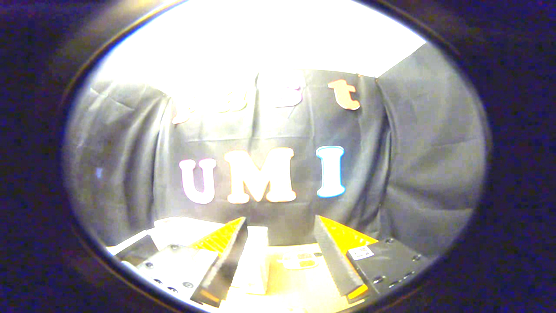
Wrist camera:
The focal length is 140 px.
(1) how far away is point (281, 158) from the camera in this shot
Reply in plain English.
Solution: Depth: 71.1 centimetres.
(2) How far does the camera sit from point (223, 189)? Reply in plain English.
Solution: Somewhere near 71.6 centimetres.
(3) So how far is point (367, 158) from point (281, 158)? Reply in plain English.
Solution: Somewhere around 48.5 centimetres.
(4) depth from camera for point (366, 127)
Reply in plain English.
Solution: The camera is 69.6 centimetres from point (366, 127).
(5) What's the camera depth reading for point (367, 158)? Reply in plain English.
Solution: About 66.3 centimetres from the camera.
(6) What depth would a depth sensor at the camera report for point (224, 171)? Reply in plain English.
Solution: Depth: 72.8 centimetres.
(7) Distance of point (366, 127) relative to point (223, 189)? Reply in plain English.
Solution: 92.7 centimetres
